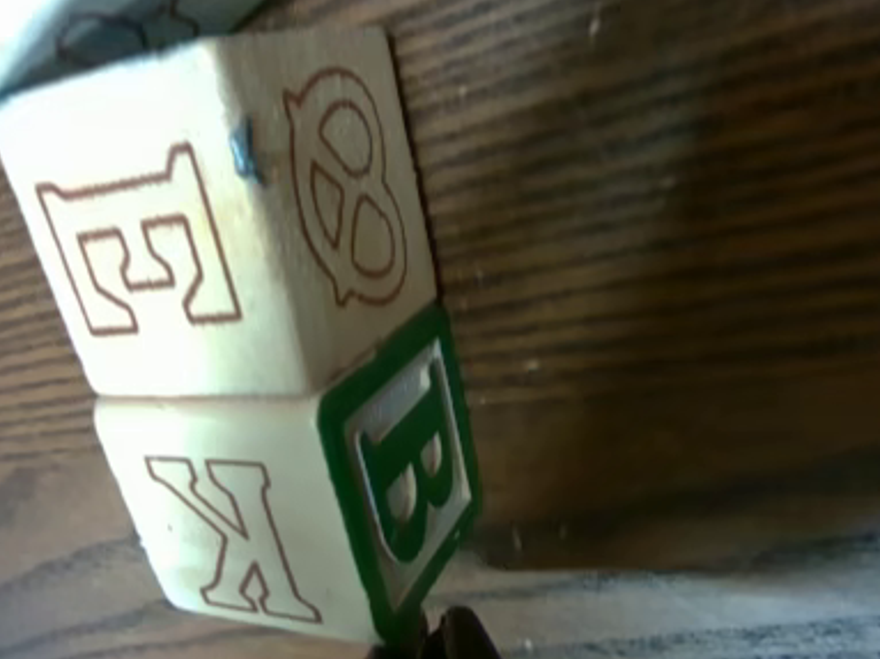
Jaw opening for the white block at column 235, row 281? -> roughly 3.9 cm
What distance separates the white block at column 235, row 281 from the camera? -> roughly 6.5 cm
